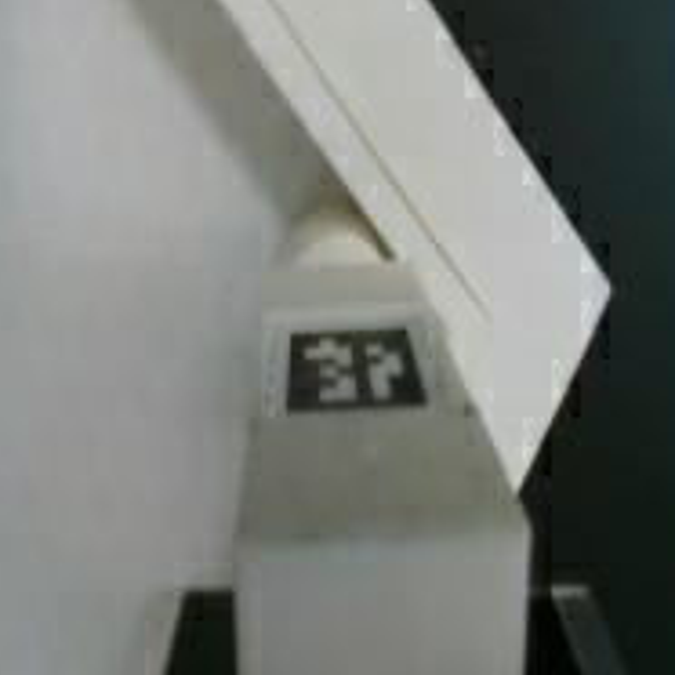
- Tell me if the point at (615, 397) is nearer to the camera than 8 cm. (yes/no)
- No.
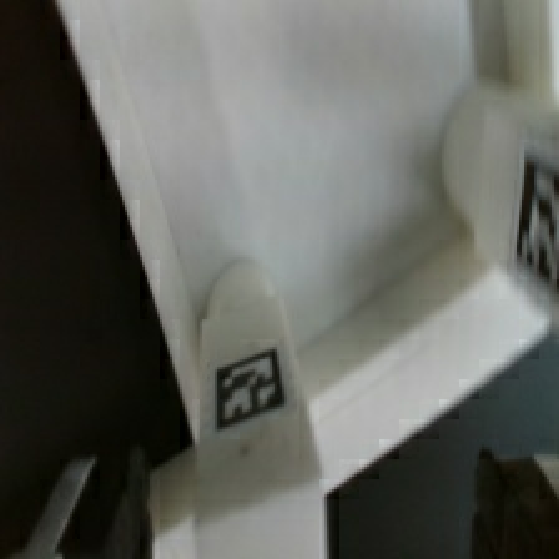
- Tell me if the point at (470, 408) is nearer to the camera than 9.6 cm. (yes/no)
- No.
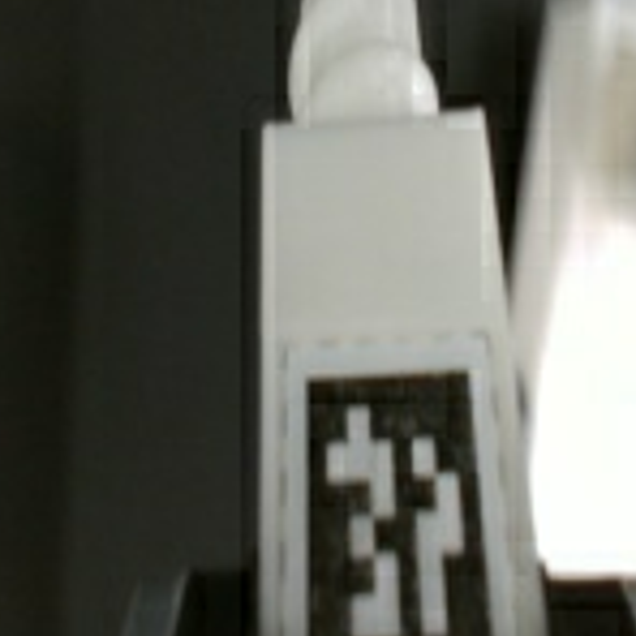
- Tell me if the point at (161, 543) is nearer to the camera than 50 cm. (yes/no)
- Yes.
